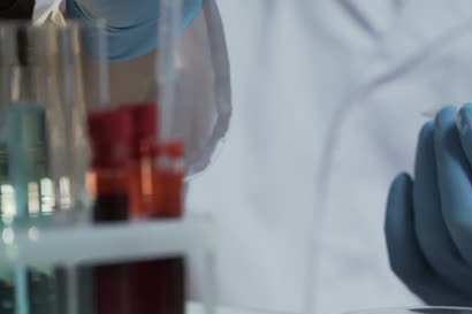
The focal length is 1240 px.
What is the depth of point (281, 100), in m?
0.838
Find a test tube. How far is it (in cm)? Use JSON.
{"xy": [144, 212], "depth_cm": 47.8}
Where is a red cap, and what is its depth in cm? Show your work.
Position in the image: (111, 137)
Edges: (111, 109), (111, 166)
Span in pixels = 166 - 109 = 57 px
Actual span: about 2.1 cm
Depth = focal length * actual span / span in pixels = 1240 * 2.1 / 57 = 45.7 cm
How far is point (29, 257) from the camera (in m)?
0.462
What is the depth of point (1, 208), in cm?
49.4
